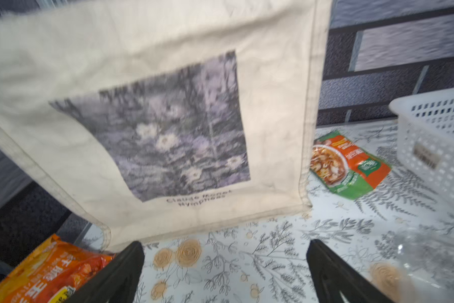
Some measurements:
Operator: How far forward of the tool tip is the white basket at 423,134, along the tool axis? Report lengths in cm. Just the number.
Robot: 16.2
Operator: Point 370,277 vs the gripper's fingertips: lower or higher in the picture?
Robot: lower
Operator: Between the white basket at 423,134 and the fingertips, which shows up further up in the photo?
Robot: the white basket at 423,134
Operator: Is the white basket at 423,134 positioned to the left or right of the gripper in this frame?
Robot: right
